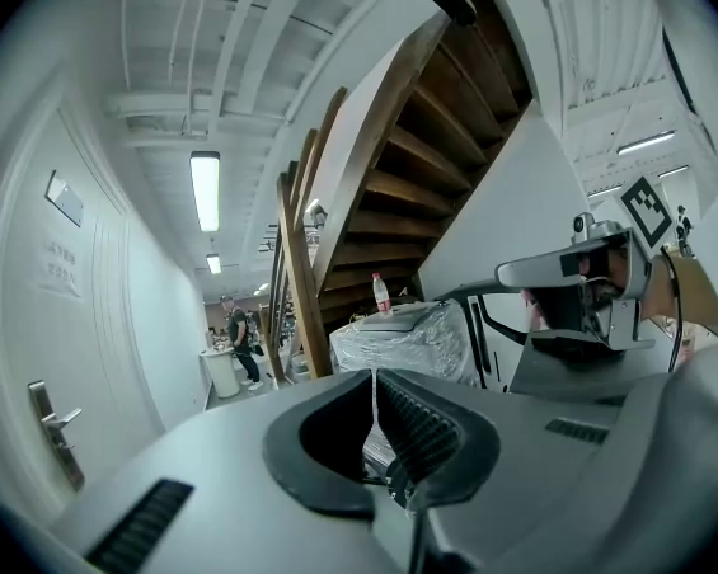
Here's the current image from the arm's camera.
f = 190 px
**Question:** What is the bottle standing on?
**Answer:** The bottle is standing on top of the object wrapped in clear plastic.

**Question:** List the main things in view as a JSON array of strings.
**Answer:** ["wooden staircase", "white door", "door handle", "bottle", "plastic-wrapped object", "person in dark clothes", "ceiling lights", "black and white square marker", "hand-held gripper device"]

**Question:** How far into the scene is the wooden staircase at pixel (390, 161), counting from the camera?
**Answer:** around 0.97 m

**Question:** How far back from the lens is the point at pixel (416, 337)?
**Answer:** around 0.71 m

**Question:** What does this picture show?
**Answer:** A wide-angle view from a gripper shows an indoor space with a wooden staircase, a white door on the left, a plastic-wrapped object ahead and a hand holding another device on the right.

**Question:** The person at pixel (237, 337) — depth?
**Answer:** around 2.89 m

